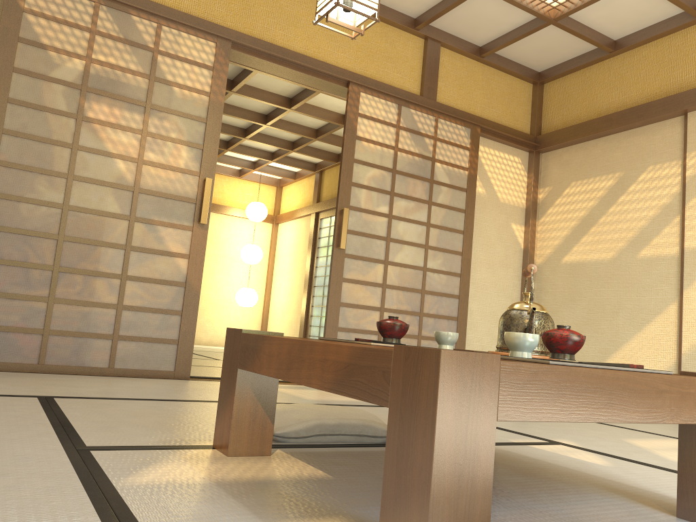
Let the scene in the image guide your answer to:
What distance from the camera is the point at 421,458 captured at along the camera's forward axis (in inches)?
37.6

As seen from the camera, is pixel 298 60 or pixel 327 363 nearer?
pixel 327 363

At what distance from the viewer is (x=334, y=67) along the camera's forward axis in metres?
4.52

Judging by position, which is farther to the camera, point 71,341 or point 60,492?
point 71,341

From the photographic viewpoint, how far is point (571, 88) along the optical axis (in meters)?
5.41

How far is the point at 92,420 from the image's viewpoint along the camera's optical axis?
2018 mm

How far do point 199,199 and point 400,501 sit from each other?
318 centimetres

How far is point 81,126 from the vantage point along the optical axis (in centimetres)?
356

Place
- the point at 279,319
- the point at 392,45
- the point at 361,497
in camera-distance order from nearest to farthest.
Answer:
1. the point at 361,497
2. the point at 392,45
3. the point at 279,319

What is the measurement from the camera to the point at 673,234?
4419mm

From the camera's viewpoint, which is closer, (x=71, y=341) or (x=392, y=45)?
(x=71, y=341)

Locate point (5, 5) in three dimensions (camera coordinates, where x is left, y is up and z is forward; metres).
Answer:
(1.92, 1.43, 3.38)

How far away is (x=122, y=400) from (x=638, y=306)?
376cm

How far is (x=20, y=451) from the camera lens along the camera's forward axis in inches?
58.6

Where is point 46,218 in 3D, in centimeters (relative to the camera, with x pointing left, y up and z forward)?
(172, 24, 343)

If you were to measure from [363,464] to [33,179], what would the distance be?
2.70 meters

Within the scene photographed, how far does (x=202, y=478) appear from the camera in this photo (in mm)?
1400

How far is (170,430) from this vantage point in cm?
197

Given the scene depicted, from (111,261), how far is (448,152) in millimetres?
2802

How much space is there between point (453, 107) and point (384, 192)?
108 centimetres

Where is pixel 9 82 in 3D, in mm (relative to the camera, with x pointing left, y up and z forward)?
(1895, 998, 3371)

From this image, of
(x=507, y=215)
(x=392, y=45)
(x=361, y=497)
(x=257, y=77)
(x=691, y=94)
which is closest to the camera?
(x=361, y=497)

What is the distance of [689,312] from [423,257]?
6.29ft
